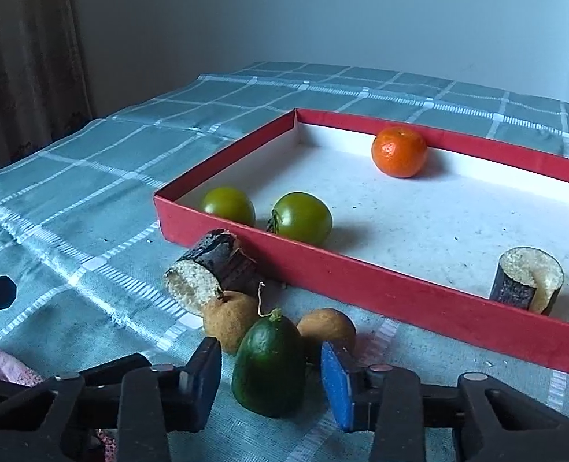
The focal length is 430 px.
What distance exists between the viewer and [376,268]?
19.1 cm

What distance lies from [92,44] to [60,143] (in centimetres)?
69.4

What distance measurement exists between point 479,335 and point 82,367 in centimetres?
19.1

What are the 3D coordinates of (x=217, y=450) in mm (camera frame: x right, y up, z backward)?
(-26, -85, -152)

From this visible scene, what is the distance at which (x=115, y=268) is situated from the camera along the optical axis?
0.26 meters

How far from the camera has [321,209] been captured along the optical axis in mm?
248

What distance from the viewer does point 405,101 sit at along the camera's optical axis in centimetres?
52.4

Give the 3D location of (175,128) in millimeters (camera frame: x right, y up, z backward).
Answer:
(-123, 118, -474)

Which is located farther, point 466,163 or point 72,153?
point 72,153

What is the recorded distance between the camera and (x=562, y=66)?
720 mm

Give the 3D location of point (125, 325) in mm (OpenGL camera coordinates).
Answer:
(-84, -50, -215)

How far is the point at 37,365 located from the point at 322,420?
0.14 metres

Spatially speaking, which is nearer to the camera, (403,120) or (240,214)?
(240,214)

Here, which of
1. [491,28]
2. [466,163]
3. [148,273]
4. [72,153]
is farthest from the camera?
[491,28]

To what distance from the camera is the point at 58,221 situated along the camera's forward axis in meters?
0.31

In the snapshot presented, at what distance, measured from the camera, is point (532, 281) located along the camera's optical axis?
0.570ft

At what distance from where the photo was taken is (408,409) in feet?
0.25

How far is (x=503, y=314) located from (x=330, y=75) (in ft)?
1.88

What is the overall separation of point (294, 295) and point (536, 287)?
12.4cm

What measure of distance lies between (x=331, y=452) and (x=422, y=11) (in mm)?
864

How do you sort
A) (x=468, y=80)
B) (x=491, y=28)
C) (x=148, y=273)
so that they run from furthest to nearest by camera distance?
(x=468, y=80) → (x=491, y=28) → (x=148, y=273)

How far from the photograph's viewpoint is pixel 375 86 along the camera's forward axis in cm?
59.5

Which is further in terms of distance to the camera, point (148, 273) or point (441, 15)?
point (441, 15)
